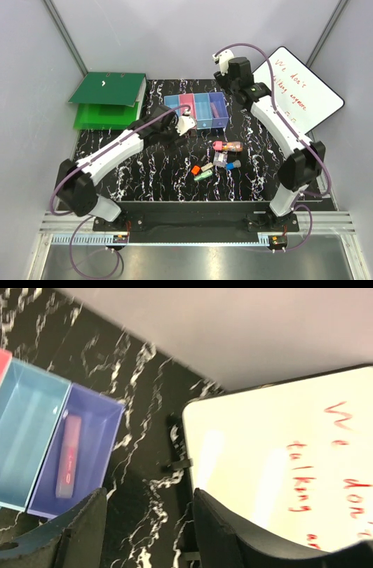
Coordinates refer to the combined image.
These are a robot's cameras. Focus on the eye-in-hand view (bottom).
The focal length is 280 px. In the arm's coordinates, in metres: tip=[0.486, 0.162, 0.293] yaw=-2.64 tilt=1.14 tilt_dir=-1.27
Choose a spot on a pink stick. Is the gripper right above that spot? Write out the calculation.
Pink stick: pixel (68, 456)
Going straight down, the gripper lands at: (76, 513)
Gap right in the picture ≈ -0.021 m
Gap up in the picture ≈ 0.074 m
Picture right, in the arm's axes = (cos(yaw), sin(yaw)) = (cos(-2.64), sin(-2.64)) = (-0.877, -0.481)
Picture up, in the arm's axes = (-sin(yaw), cos(yaw)) = (0.481, -0.877)
Move = gap right * picture right + gap up * picture up = -0.021 * (-0.877, -0.481) + 0.074 * (0.481, -0.877) = (0.054, -0.055) m
Target = tip + move = (0.486, 0.162) + (0.054, -0.055) = (0.540, 0.107) m
Length of the move = sqrt(0.054^2 + (-0.055)^2) = 0.077 m
Lined up (within 0.02 m)? 0.077 >= 0.02, so no
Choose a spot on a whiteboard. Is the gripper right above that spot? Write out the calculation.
Whiteboard: pixel (275, 463)
Going straight down, the gripper lands at: (76, 513)
Gap right in the picture ≈ 0.273 m
Gap up in the picture ≈ 0.072 m
Picture right, in the arm's axes = (cos(yaw), sin(yaw)) = (cos(-2.64), sin(-2.64)) = (-0.877, -0.481)
Picture up, in the arm's axes = (-sin(yaw), cos(yaw)) = (0.481, -0.877)
Move = gap right * picture right + gap up * picture up = 0.273 * (-0.877, -0.481) + 0.072 * (0.481, -0.877) = (-0.205, -0.194) m
Target = tip + move = (0.486, 0.162) + (-0.205, -0.194) = (0.281, -0.032) m
Length of the move = sqrt((-0.205)^2 + (-0.194)^2) = 0.282 m
Lined up (within 0.02 m)? 0.282 >= 0.02, so no
